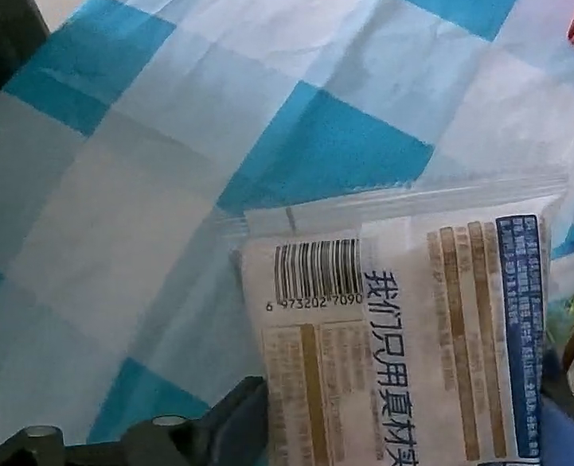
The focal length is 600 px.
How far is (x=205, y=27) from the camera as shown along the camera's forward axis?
0.730 ft

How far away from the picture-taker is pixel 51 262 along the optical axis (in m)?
0.194

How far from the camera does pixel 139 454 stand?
9.3 centimetres

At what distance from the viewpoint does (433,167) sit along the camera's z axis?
0.660 ft

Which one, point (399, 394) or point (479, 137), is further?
point (479, 137)

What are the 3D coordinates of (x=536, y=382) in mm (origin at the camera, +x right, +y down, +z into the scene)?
(60, 37, 133)

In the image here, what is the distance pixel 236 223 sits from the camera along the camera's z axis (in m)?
0.196

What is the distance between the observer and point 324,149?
8.01 inches

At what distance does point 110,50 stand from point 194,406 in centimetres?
13.8

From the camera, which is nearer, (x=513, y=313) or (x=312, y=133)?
(x=513, y=313)

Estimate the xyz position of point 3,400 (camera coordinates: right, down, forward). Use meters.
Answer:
(-0.098, 0.054, 0.180)

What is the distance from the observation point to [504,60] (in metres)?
0.217

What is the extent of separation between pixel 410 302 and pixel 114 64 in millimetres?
148

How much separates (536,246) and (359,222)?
45 mm

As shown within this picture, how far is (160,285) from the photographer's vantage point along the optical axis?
19.0 centimetres

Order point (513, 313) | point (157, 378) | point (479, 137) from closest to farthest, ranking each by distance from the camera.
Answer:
1. point (513, 313)
2. point (157, 378)
3. point (479, 137)

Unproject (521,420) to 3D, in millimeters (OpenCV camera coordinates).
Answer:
(56, 46, 133)

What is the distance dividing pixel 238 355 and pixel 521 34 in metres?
0.167

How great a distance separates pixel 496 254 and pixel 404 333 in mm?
30

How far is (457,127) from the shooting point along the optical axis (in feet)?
0.676

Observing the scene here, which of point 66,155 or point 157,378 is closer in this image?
point 157,378

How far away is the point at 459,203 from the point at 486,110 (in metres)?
0.080

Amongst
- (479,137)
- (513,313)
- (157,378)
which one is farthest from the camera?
(479,137)
